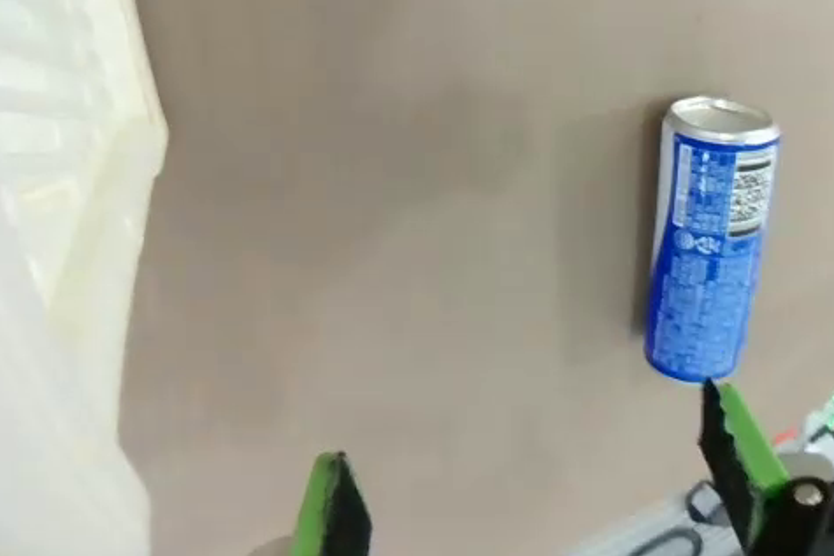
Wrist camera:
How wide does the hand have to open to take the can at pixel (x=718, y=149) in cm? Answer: 4.9
